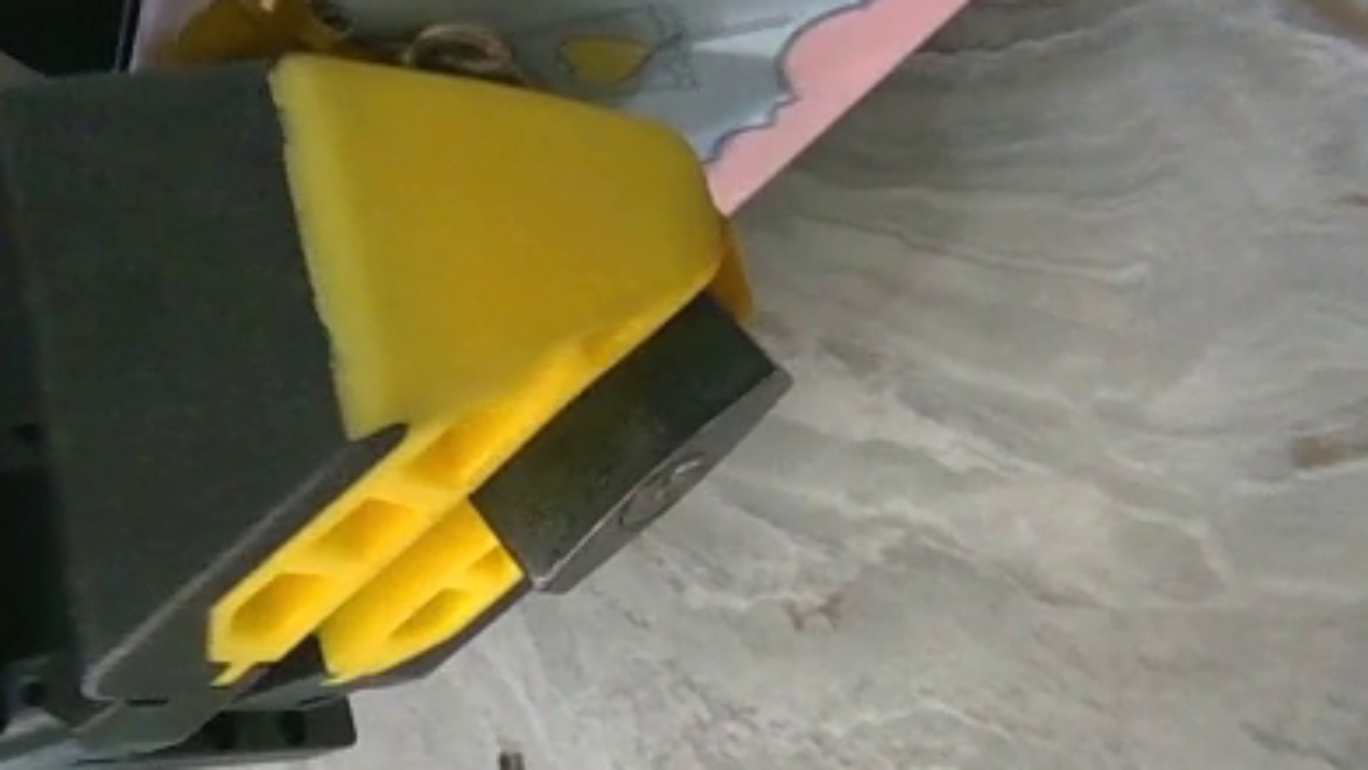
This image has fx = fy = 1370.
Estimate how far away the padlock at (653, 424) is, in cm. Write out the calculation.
Actual size ≈ 3.1 cm
Edge pixels: (511, 555), (751, 336)
Apparent size = sqrt((751 - 511)^2 + (555 - 336)^2) = 325 px
Depth = focal length * actual size / apparent size = 1370 * 3.1 / 325 = 13.1 cm
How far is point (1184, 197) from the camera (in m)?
0.133
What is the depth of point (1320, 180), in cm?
12.0
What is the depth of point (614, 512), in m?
0.132
